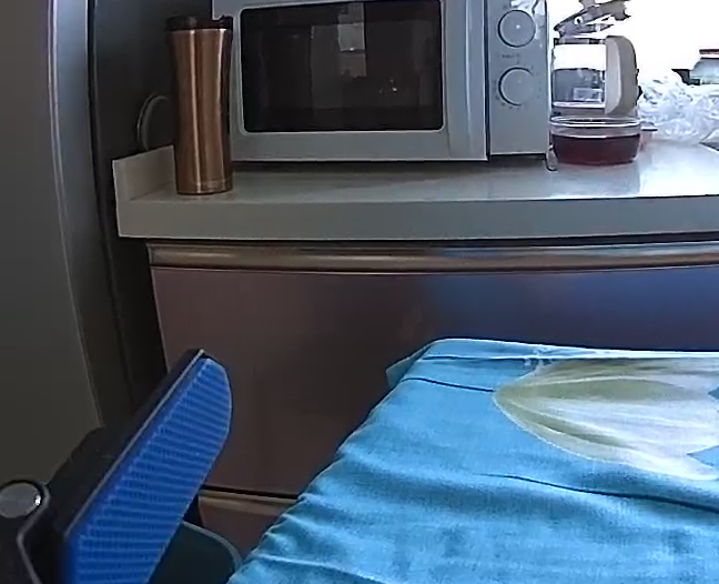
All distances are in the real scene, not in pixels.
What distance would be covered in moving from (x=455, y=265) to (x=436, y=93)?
248 mm

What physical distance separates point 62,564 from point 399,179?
75.0 cm

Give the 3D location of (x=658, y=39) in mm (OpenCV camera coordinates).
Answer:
(567, -477, 1154)

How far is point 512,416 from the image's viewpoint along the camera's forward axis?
418 mm

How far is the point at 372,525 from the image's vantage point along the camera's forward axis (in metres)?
0.33

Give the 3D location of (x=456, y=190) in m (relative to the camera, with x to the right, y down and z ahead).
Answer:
(0.104, -0.109, 0.724)

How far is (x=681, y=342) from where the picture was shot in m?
0.67

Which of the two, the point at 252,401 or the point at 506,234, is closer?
the point at 506,234

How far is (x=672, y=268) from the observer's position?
2.135 ft

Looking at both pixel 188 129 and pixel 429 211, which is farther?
pixel 188 129

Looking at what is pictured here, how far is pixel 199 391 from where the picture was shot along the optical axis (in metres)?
0.11

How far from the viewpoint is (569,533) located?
0.30 meters

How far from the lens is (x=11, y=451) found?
78.0 centimetres

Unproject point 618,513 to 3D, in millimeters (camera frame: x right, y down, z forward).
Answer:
(122, 115, 312)

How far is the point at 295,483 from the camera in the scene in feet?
2.68

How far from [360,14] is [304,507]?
65.3 centimetres

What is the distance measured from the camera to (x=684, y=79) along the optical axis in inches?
42.93

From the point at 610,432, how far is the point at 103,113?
2.037ft

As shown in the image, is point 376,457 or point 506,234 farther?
point 506,234

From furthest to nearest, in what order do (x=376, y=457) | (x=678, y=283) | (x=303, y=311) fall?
(x=303, y=311), (x=678, y=283), (x=376, y=457)

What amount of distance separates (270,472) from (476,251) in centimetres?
37.6

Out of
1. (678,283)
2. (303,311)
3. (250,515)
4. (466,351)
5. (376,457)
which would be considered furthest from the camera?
(250,515)

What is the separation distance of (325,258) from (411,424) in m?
0.33
